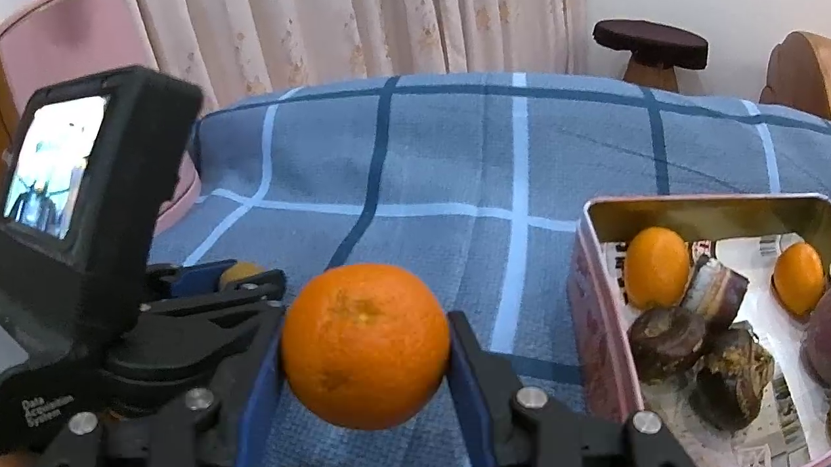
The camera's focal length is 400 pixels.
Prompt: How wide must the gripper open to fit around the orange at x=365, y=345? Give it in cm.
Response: Approximately 4.3 centimeters.

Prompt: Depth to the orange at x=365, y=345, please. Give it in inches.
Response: Estimated at 3.5 inches.

